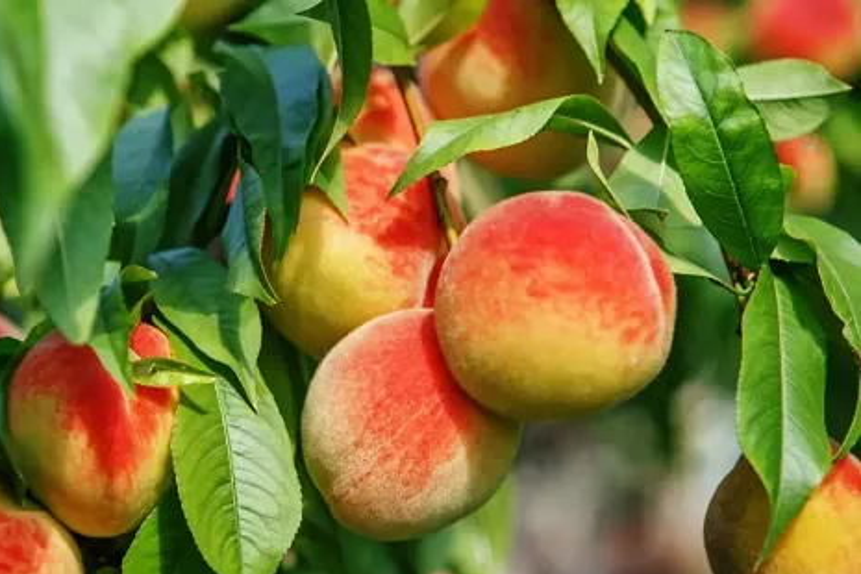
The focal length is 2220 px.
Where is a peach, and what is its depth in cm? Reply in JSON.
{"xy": [554, 308], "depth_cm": 64.5}
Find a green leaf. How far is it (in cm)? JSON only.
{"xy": [782, 397], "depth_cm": 65.3}
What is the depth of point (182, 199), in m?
0.75
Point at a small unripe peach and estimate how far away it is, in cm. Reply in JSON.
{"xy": [400, 434], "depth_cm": 66.6}
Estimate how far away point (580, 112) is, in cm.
69.0
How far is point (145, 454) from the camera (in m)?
0.66
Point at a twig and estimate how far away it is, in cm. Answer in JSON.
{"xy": [436, 176], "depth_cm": 71.2}
